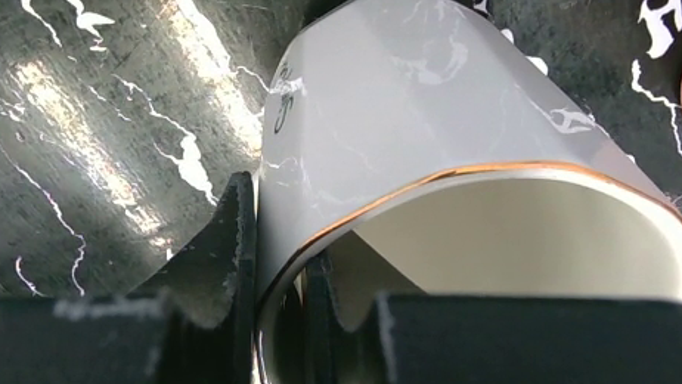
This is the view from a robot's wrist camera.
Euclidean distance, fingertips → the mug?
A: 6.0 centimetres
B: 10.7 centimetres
A

